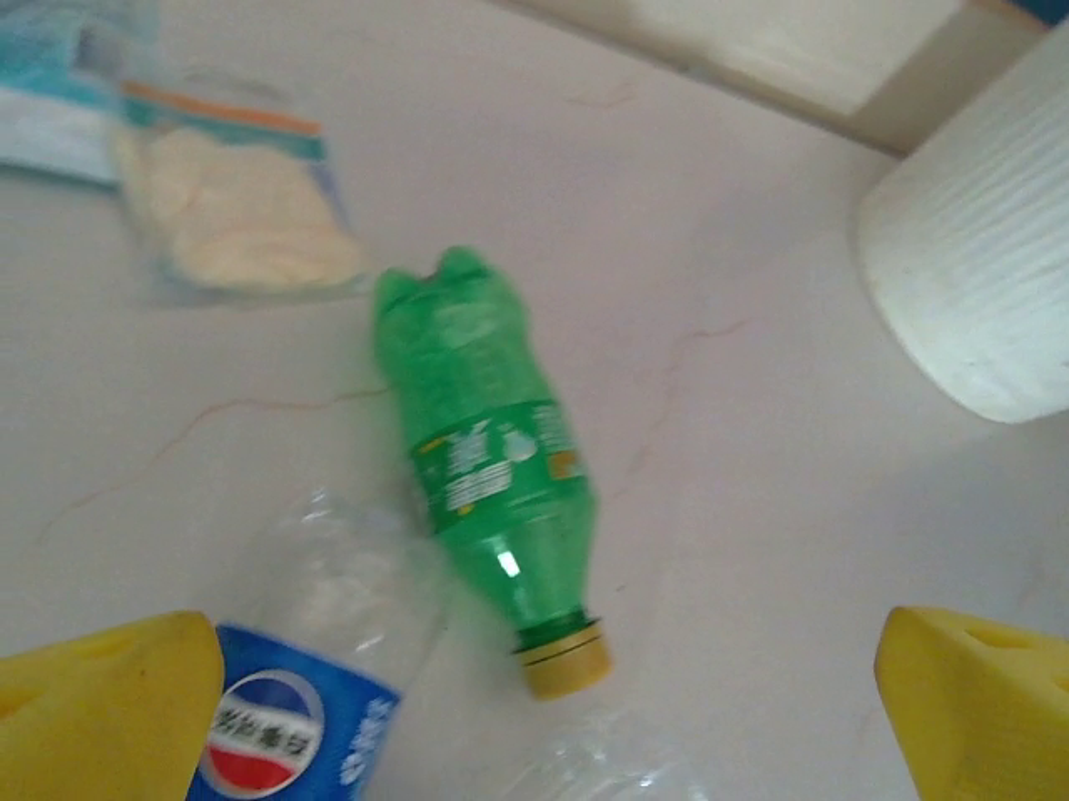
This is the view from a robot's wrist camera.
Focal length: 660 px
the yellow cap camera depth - 21 centimeters
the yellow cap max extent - 3 centimeters
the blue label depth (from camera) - 16 centimeters
